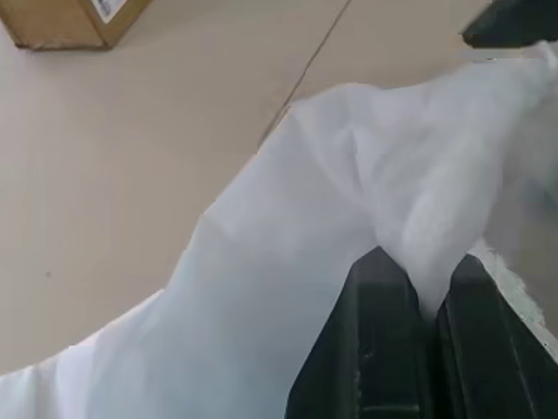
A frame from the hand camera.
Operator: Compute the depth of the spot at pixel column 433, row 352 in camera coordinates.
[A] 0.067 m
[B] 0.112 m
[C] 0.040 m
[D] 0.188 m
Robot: [A]
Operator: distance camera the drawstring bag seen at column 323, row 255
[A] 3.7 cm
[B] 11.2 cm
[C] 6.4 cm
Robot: [B]
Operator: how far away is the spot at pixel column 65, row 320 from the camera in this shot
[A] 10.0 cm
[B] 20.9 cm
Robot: [B]
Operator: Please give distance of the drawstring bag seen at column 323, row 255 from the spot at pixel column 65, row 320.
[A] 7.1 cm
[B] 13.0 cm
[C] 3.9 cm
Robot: [B]
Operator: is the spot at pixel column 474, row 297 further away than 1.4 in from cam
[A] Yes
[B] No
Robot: [A]
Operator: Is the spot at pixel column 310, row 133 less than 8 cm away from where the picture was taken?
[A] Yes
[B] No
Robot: [B]
